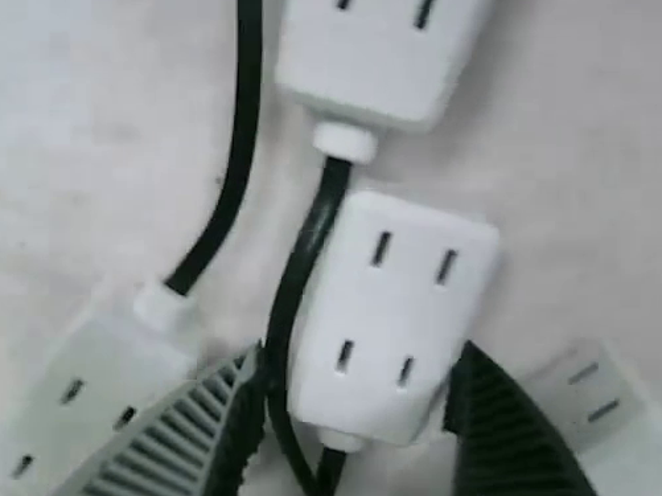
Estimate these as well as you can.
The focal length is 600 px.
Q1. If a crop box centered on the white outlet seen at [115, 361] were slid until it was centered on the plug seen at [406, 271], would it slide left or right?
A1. Right.

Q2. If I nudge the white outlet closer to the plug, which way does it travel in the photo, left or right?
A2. Right.

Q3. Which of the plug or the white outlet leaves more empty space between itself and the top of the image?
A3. The white outlet.

